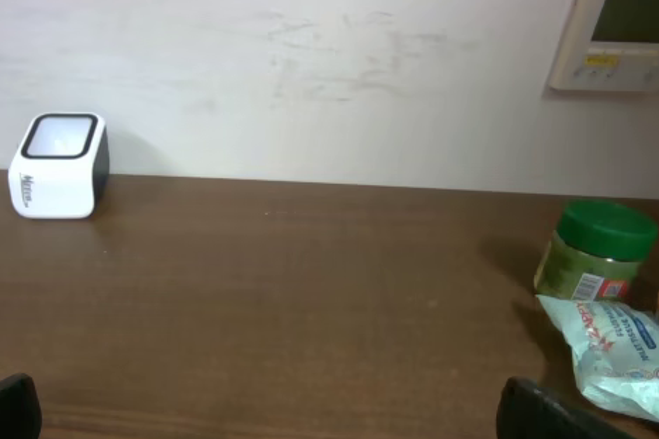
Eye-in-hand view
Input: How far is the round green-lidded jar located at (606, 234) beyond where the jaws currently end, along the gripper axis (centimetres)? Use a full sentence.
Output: The remaining forward travel before the fingers are even with the round green-lidded jar located at (606, 234) is 24.8 centimetres.
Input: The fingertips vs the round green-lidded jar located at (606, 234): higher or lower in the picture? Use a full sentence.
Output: In the picture, the fingertips appear lower than the round green-lidded jar located at (606, 234).
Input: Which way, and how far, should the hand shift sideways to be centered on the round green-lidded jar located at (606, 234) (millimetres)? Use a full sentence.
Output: The left-right offset of the round green-lidded jar located at (606, 234) with respect to the end effector is 263 millimetres right.
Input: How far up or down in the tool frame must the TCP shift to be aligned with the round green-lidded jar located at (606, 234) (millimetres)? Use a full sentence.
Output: For the arm to point straight at the round green-lidded jar located at (606, 234), its up/down shift in the gripper's frame is 74 millimetres down.
